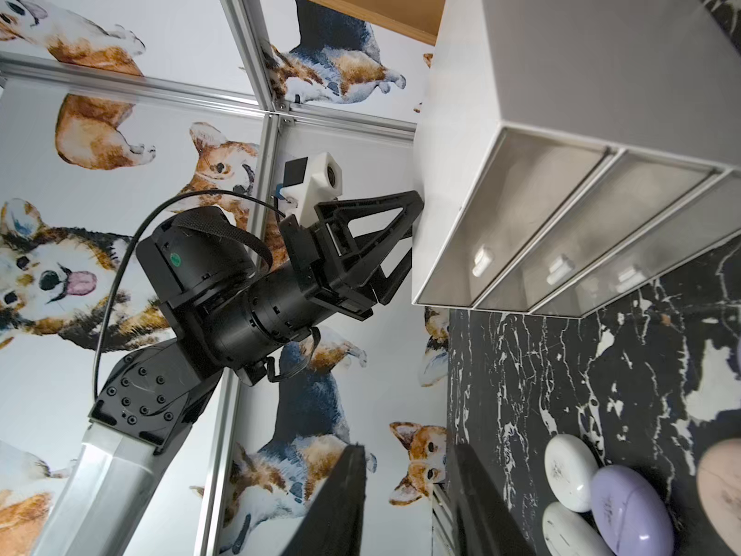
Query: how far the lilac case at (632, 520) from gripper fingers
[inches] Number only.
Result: 6.8
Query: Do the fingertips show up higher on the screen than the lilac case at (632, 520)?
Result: yes
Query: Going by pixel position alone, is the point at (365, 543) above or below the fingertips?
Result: below
